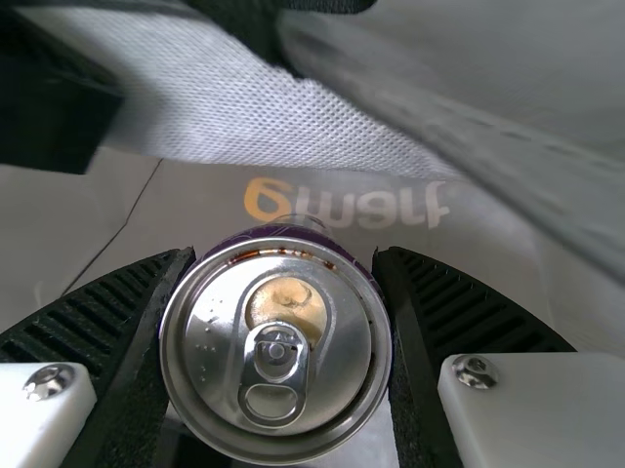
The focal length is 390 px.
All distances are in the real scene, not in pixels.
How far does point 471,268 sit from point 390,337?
0.569ft

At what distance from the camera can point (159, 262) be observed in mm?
106

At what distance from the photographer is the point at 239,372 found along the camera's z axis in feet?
0.294

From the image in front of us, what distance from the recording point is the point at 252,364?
0.085 m

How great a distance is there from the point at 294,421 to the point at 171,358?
0.105 ft

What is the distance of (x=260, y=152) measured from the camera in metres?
0.100

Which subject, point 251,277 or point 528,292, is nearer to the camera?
point 251,277

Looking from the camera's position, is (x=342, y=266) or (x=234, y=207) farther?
(x=234, y=207)

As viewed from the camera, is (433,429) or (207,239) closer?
(433,429)

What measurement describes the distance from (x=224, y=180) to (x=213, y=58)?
22.3 cm

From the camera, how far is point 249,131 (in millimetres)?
94

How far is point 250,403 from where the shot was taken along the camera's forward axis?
0.087 metres

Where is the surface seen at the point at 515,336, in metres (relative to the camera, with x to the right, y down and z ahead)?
(0.040, 0.021, 0.076)

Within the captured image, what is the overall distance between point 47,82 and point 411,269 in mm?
92

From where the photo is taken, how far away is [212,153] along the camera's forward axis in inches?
3.96

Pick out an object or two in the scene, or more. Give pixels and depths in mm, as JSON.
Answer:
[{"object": "black-and-purple drink can", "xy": [278, 341], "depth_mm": 87}]

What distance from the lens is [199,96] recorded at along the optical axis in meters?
0.090

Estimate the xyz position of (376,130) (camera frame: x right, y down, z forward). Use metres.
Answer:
(0.016, -0.026, 0.095)
